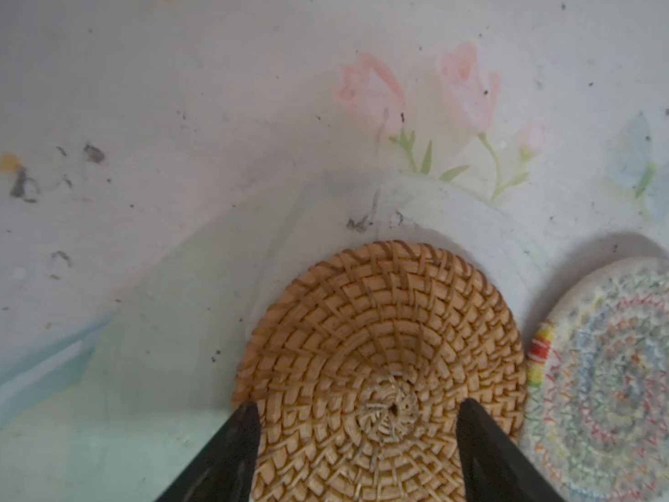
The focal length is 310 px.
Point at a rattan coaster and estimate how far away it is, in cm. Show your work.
Position in the image: (385, 337)
Edge pixels: (236, 384), (525, 384)
Size in the image = 525 - 236 = 289 px
Real size ≈ 10.6 cm
Depth = focal length * real size / size in the image = 310 * 10.6 / 289 = 11.4 cm
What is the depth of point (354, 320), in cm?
10.4
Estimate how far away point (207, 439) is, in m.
0.101
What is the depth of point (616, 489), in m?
0.133
